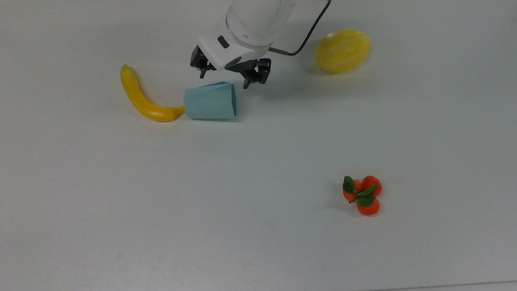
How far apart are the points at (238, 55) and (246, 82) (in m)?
0.196
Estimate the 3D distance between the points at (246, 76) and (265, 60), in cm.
5.2
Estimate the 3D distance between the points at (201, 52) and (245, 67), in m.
0.085
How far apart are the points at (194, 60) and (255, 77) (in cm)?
12.6
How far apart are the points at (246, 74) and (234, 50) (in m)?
0.144
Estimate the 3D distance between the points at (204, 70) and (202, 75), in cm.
2.7
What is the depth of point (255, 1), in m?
0.558
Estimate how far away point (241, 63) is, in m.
0.715
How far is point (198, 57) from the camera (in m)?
0.755
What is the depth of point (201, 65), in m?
0.791
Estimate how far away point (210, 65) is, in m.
0.778
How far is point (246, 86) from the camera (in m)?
0.847
